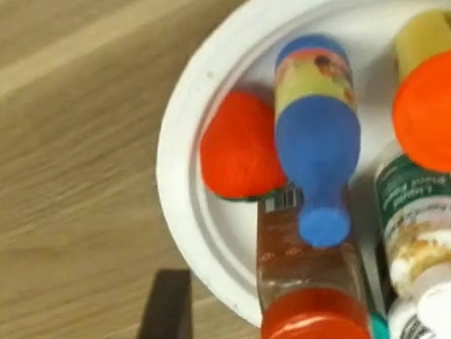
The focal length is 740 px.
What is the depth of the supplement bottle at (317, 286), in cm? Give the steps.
Physical size ≈ 4.2 cm
Endpoints: (257, 291), (363, 284)
Apparent size = √((363 − 257)² + (291 − 284)²) = 106 px
Distance = focal length × physical size ÷ apparent size = 740 × 4.2 ÷ 106 = 29.3 cm
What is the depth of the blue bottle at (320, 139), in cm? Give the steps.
Physical size ≈ 3.1 cm
Endpoints: (275, 141), (359, 139)
Apparent size = √((359 − 275)² + (141 − 139)²) = 84 px
Distance = focal length × physical size ÷ apparent size = 740 × 3.1 ÷ 84 = 27.3 cm
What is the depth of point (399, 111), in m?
0.281
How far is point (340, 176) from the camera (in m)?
0.270
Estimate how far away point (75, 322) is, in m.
0.430
